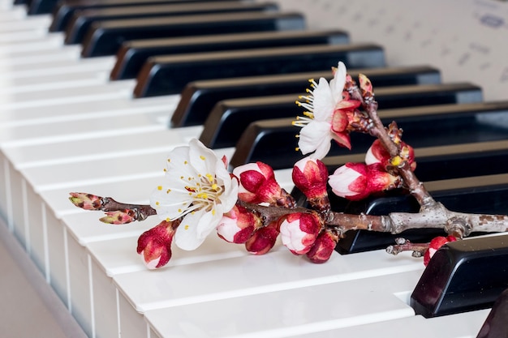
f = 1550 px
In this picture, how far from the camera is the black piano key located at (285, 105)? About 40.5 cm
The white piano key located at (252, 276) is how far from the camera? About 30.6 cm
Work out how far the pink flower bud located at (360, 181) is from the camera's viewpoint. About 31.8 cm
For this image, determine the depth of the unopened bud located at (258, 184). About 31.1 cm
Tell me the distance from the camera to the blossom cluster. About 31.1 cm
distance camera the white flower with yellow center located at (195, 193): About 30.4 cm
